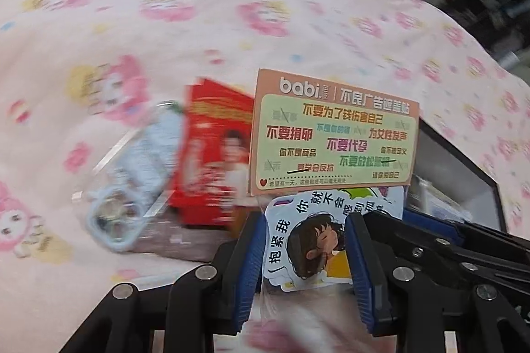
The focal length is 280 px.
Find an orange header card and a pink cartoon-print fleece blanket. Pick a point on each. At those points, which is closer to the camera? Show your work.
Orange header card: pixel (335, 133), depth ≈ 12.9 cm
Pink cartoon-print fleece blanket: pixel (75, 41), depth ≈ 21.6 cm
Depths: 12.9 < 21.6
Closer: orange header card
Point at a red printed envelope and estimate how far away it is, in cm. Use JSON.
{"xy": [213, 147], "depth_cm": 25.5}
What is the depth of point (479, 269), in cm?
9.4
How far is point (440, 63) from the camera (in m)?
0.787
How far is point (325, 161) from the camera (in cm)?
12.9
